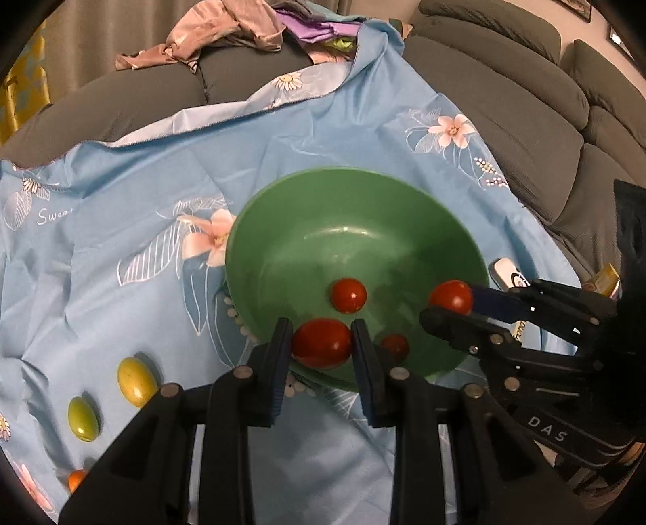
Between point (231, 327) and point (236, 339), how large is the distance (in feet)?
0.034

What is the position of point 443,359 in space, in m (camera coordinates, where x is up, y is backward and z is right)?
(-0.066, -0.149, 0.083)

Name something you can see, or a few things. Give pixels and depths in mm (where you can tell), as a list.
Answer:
- grey sofa (525, 101)
- red tomato (322, 344): 104 mm
- yellow fruit (136, 382): 134 mm
- blue flowered cloth (141, 194): 291 mm
- green bowl (283, 242): 240 mm
- green fruit (83, 418)

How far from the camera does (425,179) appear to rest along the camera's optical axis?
0.369 m

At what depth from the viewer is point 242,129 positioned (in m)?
0.418

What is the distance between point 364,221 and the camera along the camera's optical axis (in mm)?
273

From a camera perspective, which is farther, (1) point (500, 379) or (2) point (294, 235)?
(2) point (294, 235)

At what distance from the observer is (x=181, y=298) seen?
209 mm

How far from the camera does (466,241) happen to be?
20.0 cm

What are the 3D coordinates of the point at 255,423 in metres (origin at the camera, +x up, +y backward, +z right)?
(-0.051, -0.065, -0.022)

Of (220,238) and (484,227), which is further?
(484,227)

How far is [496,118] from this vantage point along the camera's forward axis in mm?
456

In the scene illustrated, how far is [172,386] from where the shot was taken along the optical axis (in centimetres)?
6.3

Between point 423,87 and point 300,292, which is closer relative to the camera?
point 300,292

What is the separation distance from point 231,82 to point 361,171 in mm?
397

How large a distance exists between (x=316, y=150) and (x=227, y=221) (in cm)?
22.8

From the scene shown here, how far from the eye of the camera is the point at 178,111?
1.164 ft

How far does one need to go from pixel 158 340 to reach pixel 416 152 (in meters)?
0.569
